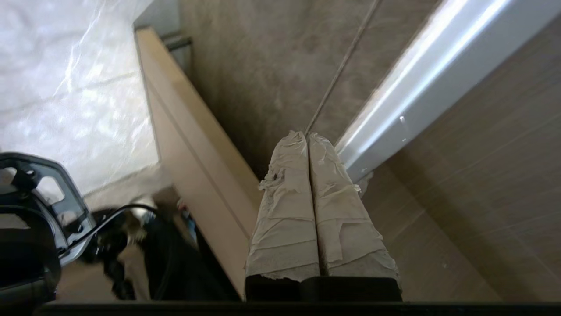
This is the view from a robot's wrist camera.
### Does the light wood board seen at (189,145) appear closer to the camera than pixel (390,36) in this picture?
no

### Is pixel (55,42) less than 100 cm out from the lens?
yes

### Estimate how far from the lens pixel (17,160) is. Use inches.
Roughly 10.7 in.

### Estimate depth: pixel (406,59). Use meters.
0.320 m.

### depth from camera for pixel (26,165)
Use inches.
It's about 10.9 in away.

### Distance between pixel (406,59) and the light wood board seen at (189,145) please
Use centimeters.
Just about 61.3 cm.

